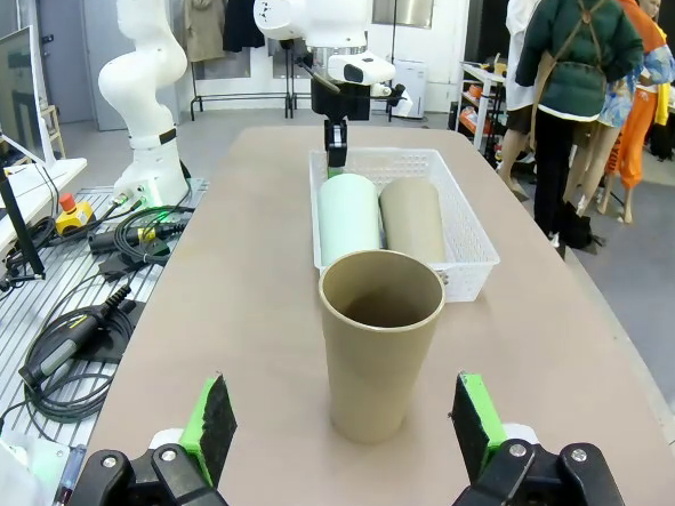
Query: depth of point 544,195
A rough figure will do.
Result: 2.0 meters.
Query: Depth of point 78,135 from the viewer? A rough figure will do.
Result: 3.6 meters.
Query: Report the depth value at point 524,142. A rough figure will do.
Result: 2.3 meters.
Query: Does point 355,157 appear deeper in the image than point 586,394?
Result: Yep.
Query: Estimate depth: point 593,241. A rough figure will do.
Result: 2.2 meters.
